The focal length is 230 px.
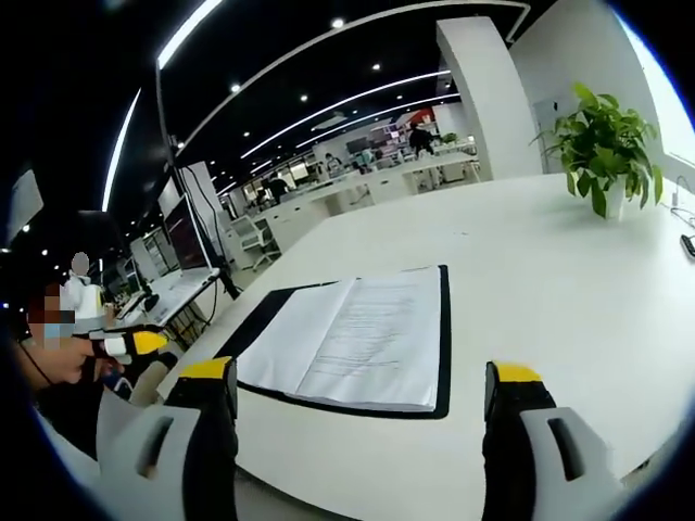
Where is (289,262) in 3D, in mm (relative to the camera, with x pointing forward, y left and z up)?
(835, 253, 13)

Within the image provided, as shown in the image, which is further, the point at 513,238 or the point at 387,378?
the point at 513,238

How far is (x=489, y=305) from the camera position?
312 millimetres

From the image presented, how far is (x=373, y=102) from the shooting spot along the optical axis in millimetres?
5275

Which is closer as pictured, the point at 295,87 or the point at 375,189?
the point at 375,189

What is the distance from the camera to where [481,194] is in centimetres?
79.3

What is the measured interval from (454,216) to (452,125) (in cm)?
655.3

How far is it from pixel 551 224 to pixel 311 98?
5.09m

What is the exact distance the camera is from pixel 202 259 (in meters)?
0.57

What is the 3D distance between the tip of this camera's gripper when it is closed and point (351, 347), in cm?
21.1

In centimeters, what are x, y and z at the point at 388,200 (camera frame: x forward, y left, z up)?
(246.0, -34.8, 72.6)

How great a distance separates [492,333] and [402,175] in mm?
2321

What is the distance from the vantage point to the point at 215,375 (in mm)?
111

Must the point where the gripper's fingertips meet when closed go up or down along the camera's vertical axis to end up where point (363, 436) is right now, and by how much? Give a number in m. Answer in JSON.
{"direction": "down", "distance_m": 0.130}

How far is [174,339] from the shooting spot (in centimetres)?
133.5

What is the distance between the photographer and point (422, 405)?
0.676ft

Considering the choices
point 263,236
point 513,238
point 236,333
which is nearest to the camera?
point 513,238

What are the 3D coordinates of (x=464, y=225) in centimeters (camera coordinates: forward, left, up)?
(59.8, -30.6, 11.6)

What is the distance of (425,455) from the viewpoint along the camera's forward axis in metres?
0.16

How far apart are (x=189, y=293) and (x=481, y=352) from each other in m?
0.68

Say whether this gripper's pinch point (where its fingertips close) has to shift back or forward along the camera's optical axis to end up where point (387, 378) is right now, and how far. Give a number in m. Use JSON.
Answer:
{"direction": "forward", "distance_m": 0.130}

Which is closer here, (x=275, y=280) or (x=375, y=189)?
(x=275, y=280)

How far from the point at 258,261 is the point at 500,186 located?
332.7 centimetres

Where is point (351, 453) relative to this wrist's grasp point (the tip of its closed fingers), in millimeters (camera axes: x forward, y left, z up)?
(63, 10, -143)

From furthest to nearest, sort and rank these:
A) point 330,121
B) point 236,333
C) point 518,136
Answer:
point 330,121
point 518,136
point 236,333

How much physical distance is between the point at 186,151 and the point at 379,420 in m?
5.28

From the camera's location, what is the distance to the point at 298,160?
551.1 cm
